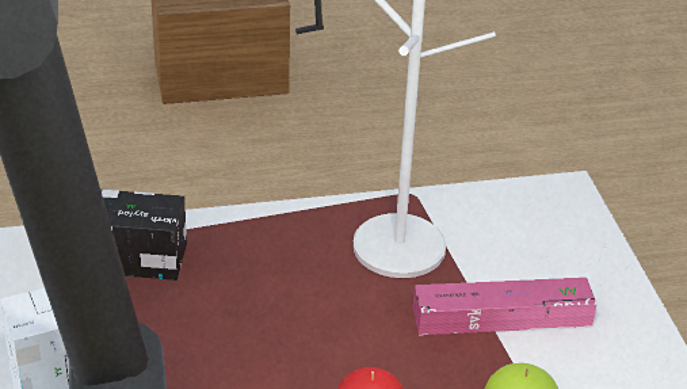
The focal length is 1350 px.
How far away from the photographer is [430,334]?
1.51 m

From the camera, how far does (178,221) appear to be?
154.5cm

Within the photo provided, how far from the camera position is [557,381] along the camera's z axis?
1.47 metres

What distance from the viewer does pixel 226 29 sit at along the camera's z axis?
2895mm

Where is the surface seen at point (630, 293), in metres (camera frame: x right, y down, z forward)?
(0.338, 0.116, 1.586)

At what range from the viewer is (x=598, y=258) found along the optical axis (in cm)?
163.5

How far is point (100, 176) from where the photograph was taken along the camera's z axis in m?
2.77

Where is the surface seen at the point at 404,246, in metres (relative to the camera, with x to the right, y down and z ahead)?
(0.073, 0.062, 1.614)

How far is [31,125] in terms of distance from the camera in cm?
99.5

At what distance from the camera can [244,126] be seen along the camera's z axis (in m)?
2.93

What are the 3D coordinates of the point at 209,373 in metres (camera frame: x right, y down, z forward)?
(-0.145, 0.193, 1.454)

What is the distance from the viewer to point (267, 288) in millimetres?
1567
